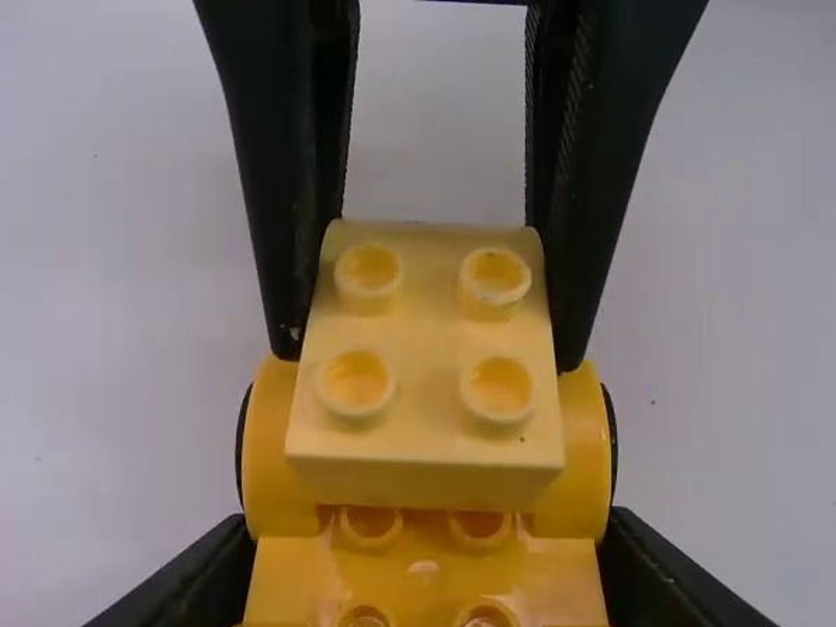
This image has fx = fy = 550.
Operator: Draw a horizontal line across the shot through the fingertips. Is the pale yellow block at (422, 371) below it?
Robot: No.
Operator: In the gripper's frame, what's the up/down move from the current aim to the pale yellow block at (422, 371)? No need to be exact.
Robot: Target offset 4 centimeters up.
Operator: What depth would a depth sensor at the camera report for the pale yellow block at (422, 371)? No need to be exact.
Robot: Roughly 7 centimeters from the viewpoint.
